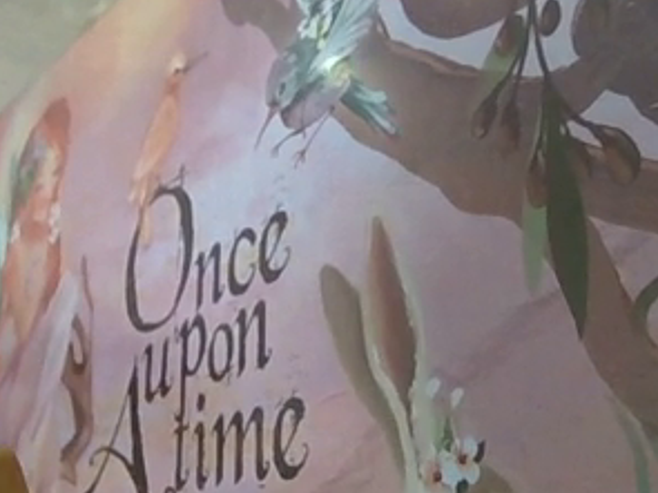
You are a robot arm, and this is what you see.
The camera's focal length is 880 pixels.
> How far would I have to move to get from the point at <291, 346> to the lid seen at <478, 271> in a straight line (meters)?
0.037m
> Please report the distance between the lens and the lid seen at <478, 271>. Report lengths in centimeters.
9.3cm
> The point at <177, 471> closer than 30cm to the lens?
Yes
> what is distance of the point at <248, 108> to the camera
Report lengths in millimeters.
144mm
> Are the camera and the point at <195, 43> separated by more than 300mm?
No
